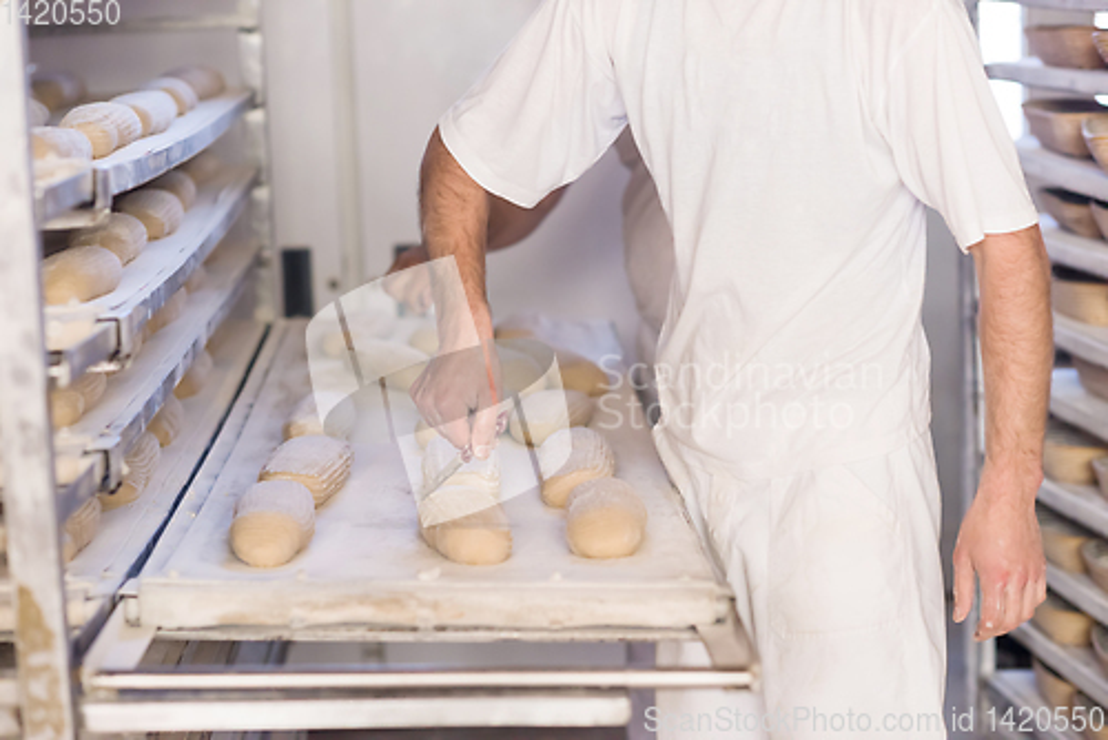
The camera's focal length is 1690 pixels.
Estimate how far from the lens the rack shelf @ (160,364) is. Use a full sentence. Answer: The distance between the lens and the rack shelf @ (160,364) is 224 cm.
What is the true 3D distance from the shelf with dough @ (395,552) to the shaped dough roll @ (311,466)? Use a full sentence. Answer: The distance from the shelf with dough @ (395,552) to the shaped dough roll @ (311,466) is 21 cm.
How far into the scene is the shelf with dough @ (395,552), counting from the camera? Use a full sentence. Answer: Measured from the camera, the shelf with dough @ (395,552) is 206 cm away.
How much jaw opening does the shaped dough roll @ (311,466) require? Use a full sentence. Answer: Edge to edge, the shaped dough roll @ (311,466) spans 11 cm.
